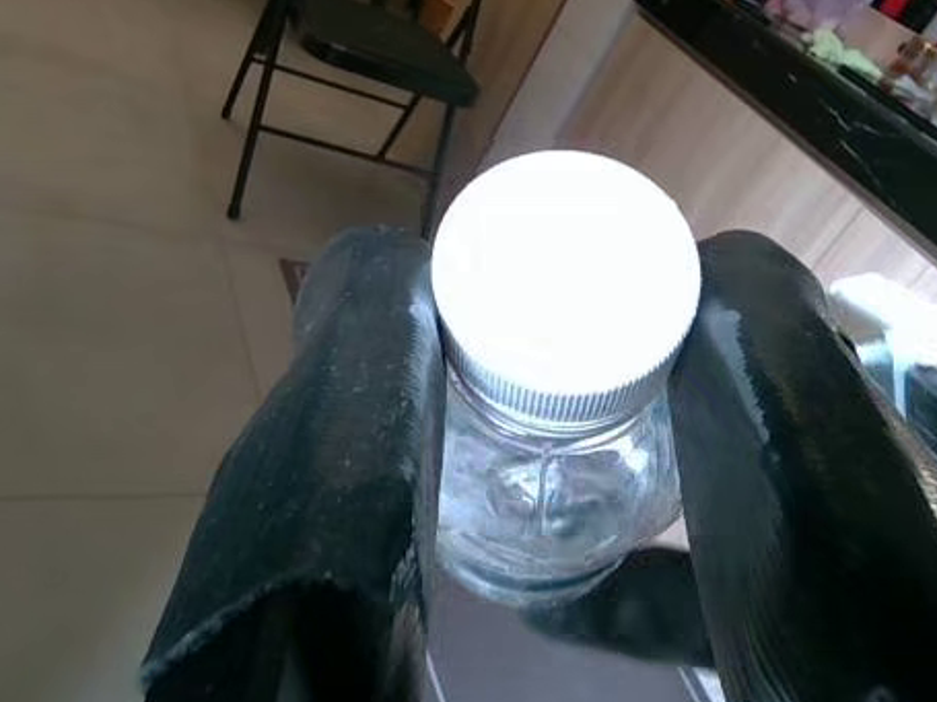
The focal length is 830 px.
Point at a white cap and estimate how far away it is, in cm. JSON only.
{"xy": [565, 268], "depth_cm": 8.1}
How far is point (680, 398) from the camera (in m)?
0.09
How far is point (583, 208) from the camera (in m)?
0.08
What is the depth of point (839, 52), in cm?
126.2
